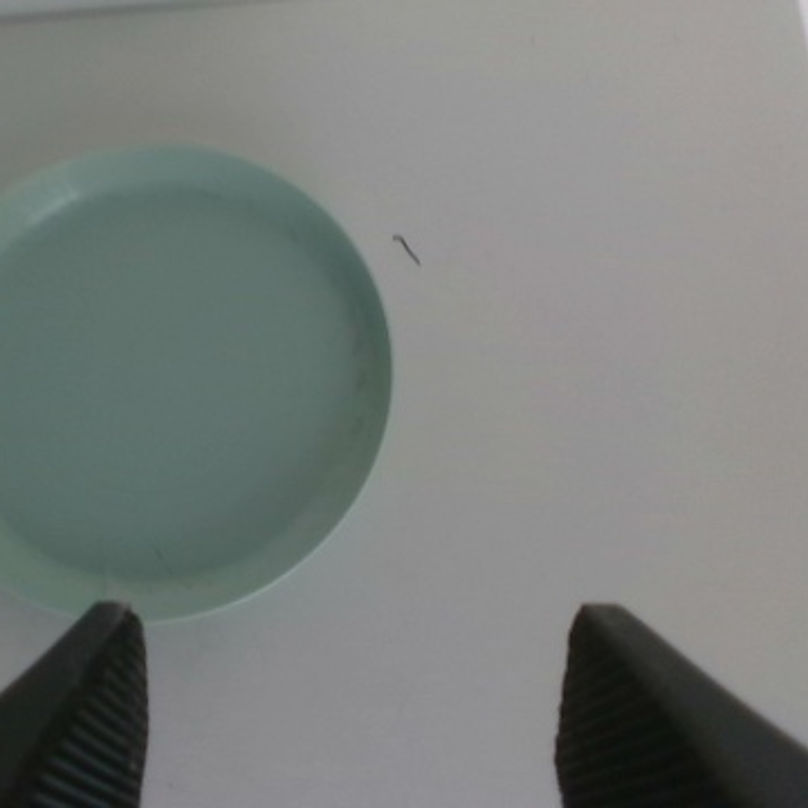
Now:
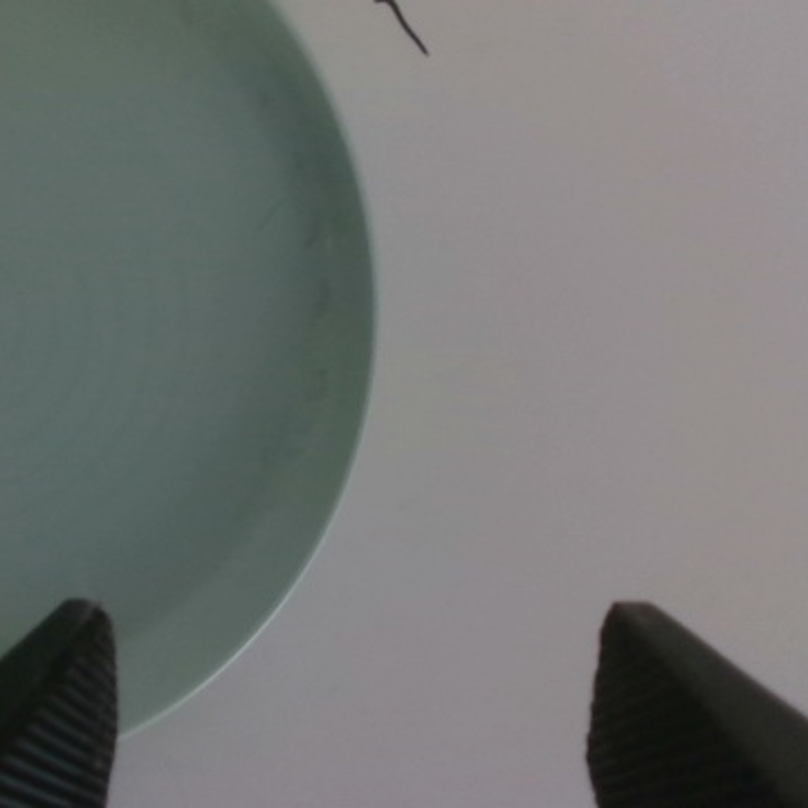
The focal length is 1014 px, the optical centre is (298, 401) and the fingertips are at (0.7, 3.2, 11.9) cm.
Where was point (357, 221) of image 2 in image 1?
[385, 341]
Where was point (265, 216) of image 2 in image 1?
[332, 338]
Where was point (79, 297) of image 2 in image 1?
[223, 374]
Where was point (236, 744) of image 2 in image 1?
[296, 628]
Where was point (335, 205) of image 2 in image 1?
[371, 334]
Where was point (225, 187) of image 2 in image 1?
[310, 322]
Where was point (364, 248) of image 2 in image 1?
[386, 356]
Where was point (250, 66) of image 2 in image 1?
[327, 263]
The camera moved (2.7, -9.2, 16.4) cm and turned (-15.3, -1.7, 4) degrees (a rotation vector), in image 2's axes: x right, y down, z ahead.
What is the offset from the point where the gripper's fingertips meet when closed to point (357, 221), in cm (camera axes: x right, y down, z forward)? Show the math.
Same point in image 1: (385, 341)
Lens distortion: small
Without the rotation = (385, 341) rotated by (15.3, 1.7, -4) degrees = (407, 50)
Disparity in y = 50 − 221 = -171 px
Pixels from centre = 50 − 401 = -351 px
Depth = (focal length × move down − pixels from centre × move ahead) / disparity = (1014 × (-9.2) − (-351) × 16.4) / (-171) = (-9328.8 − (-5756.4)) / (-171) = -3572.4 / (-171) = 20.9 cm
Right of the camera = (x − centre x) × depth / focal length = (357 − 298) × 20.9 / 1014 = 1.2 cm
Down from the camera = (y − centre y) × depth / focal length = (221 − 401) × 20.9 / 1014 = -3.7 cm
Offset = (right, down, depth) − fingertips = (1.2, -3.7, 20.9) − (0.7, 3.2, 11.9) = (0.5, -6.9, 9.0) cm
Between the fingers? no
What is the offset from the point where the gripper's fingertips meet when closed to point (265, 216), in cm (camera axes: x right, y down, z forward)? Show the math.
Same point in image 1: (332, 338)
Lens distortion: small
Without the rotation = (332, 338) rotated by (15.3, 1.7, -4) degrees = (350, 51)
Disparity in y = 51 − 216 = -165 px
Pixels from centre = 51 − 401 = -350 px
Depth = (focal length × move down − pixels from centre × move ahead) / disparity = (1014 × (-9.2) − (-350) × 16.4) / (-165) = (-9328.8 − (-5740)) / (-165) = -3588.8 / (-165) = 21.8 cm
Right of the camera = (x − centre x) × depth / focal length = (265 − 298) × 21.8 / 1014 = -0.7 cm
Down from the camera = (y − centre y) × depth / focal length = (216 − 401) × 21.8 / 1014 = -4.0 cm
Offset = (right, down, depth) − fingertips = (-0.7, -4.0, 21.8) − (0.7, 3.2, 11.9) = (-1.4, -7.2, 9.9) cm
Between the fingers? no
